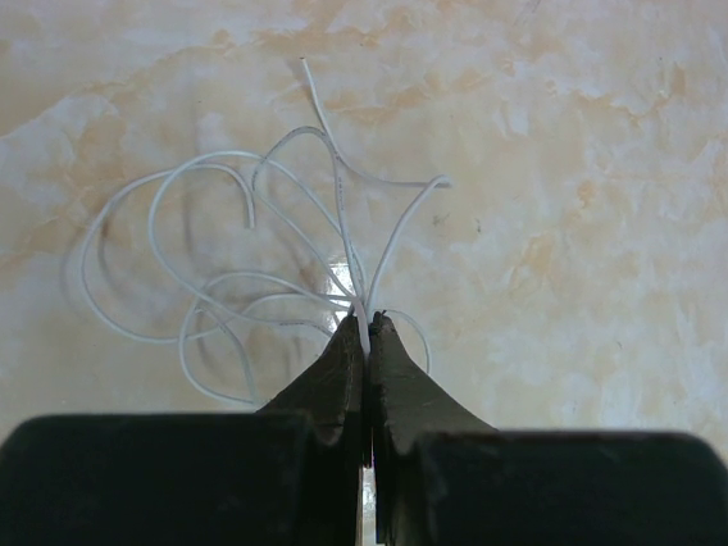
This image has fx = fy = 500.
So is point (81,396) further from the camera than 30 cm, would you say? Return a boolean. False
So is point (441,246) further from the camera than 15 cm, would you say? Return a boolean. True
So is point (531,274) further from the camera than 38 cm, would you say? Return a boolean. False
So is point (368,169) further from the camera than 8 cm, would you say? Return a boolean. True
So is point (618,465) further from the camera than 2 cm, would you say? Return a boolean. True
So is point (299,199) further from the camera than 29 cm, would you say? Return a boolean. False
